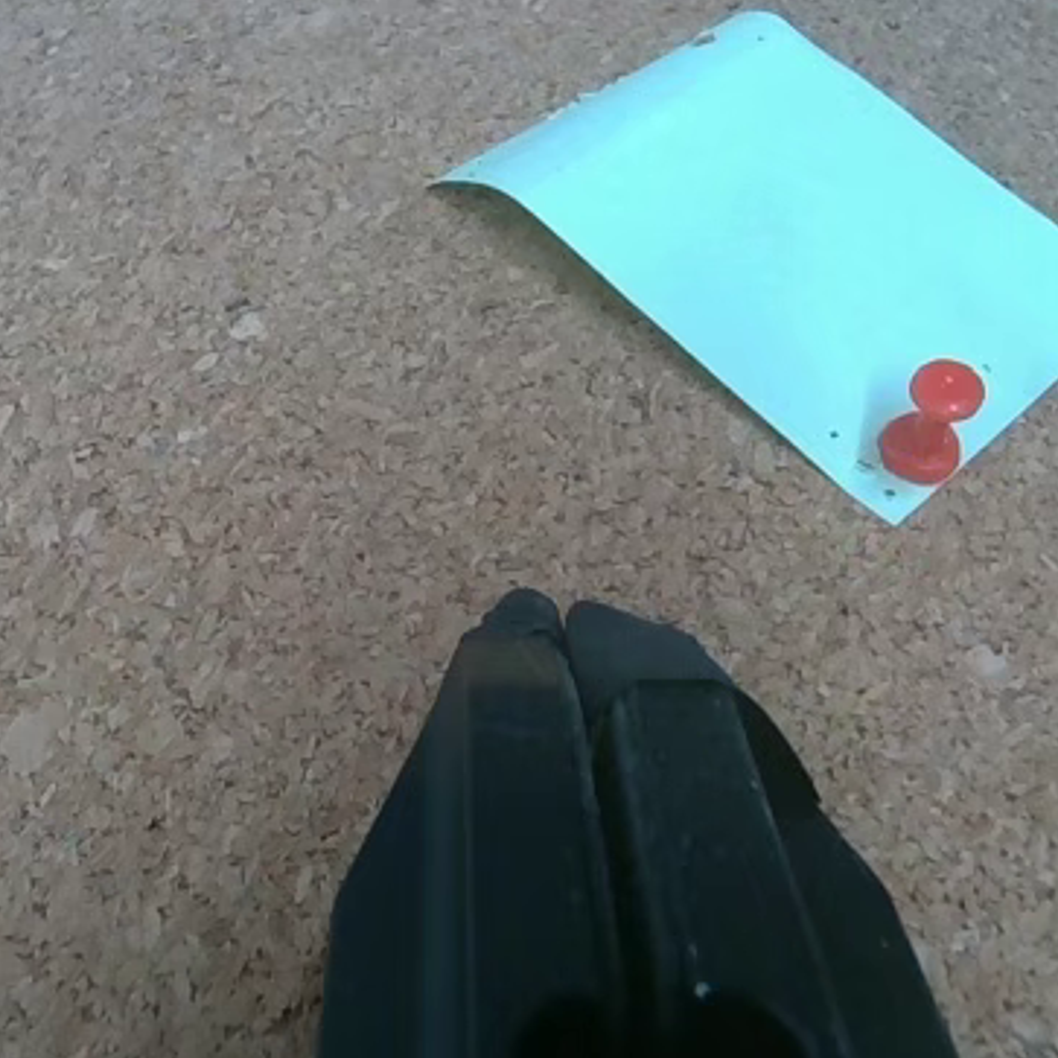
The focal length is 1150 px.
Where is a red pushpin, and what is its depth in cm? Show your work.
Location: (919, 450)
Edges: (904, 479), (961, 364)
Size in pixels = sqrt((961 - 904)^2 + (479 - 364)^2) = 128 px
Actual size ≈ 1.3 cm
Depth = focal length * actual size / size in pixels = 1150 * 1.3 / 128 = 11.7 cm
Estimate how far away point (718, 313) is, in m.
0.13
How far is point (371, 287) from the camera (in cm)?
13.5
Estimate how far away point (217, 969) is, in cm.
9.0
